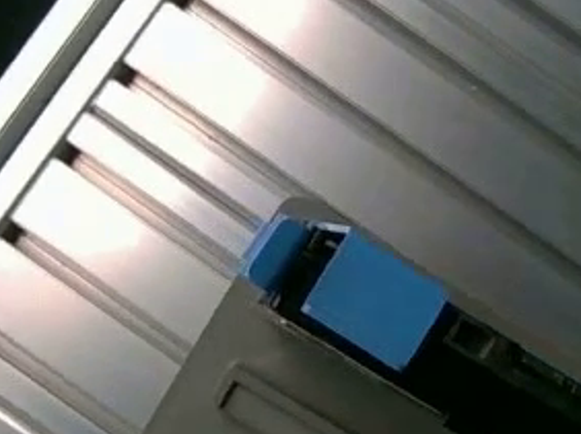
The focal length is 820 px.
Find the real distance, not the image one, between the surface at (293, 44) and the surface at (524, 173). Give it in centimeters. 10.9 cm
How much distance lies between the surface at (487, 138) and the surface at (172, 266), point to point, in centimeters? 13.9 cm
Could you estimate how far the surface at (172, 266) is from the camera, in centimeters? 33.5 cm
I'd like the distance from the camera to the surface at (9, 266). Give it in centimeters. 34.0 cm
Is distance camera to the surface at (165, 387) smaller than 20 cm? no
How far is the surface at (565, 214) from the surface at (165, 387), in centimeters? 17.7 cm
Let me know the depth of the surface at (565, 214). Give it in centimeters. 32.7 cm
Say the depth of the surface at (524, 173). Give it in centimeters. 32.9 cm
